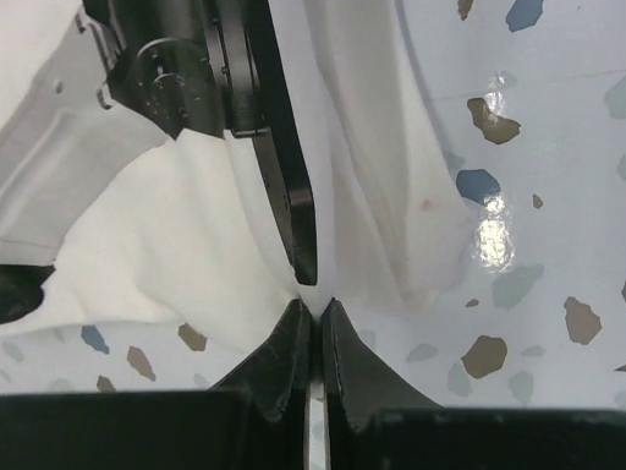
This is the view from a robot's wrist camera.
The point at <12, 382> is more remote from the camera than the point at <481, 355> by 0.075 m.
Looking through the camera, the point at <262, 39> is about 0.134 m away.
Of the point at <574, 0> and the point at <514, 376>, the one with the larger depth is the point at <514, 376>.
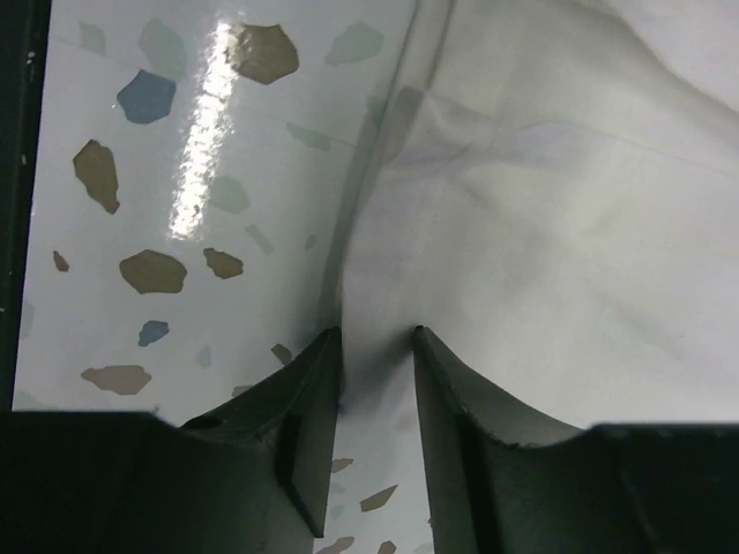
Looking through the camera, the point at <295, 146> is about 0.128 m away.
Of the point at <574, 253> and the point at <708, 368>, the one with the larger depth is the point at <708, 368>.
